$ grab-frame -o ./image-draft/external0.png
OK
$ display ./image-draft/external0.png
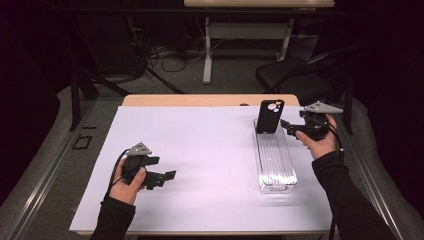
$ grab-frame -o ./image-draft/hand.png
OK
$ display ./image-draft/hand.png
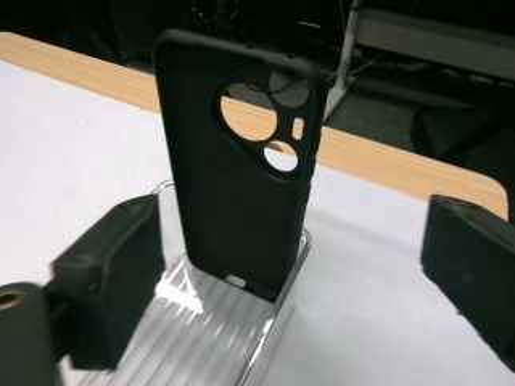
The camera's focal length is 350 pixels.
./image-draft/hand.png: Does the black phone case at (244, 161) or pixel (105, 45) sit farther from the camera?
Pixel (105, 45).

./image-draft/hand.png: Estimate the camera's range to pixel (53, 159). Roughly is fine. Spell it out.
Three hundred forty-one millimetres.

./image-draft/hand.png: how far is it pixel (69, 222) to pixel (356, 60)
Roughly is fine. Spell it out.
One thousand six hundred forty-six millimetres.

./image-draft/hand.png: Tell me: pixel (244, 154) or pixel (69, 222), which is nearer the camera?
Pixel (244, 154).

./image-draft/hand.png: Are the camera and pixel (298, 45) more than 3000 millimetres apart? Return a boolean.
False

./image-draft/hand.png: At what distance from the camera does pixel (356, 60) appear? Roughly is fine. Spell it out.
One thousand six hundred fifty-eight millimetres.

